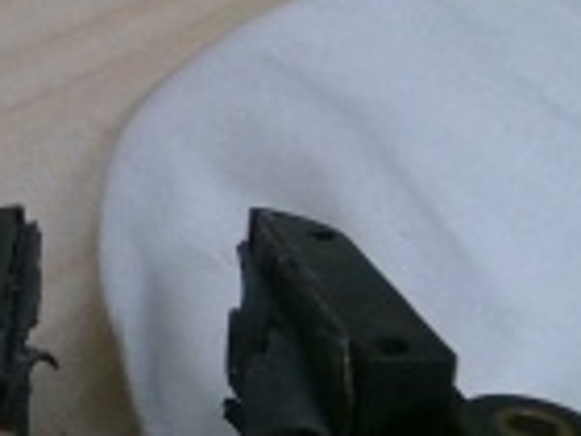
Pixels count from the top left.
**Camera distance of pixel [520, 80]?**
6.4 in.

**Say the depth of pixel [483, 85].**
6.2 in.

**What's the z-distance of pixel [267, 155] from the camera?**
4.9 in.

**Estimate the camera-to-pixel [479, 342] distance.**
5.2 in.

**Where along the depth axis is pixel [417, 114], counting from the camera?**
6.0 in.

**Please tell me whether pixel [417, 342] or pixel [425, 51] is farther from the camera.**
Pixel [425, 51].

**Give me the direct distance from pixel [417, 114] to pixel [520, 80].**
0.8 in.

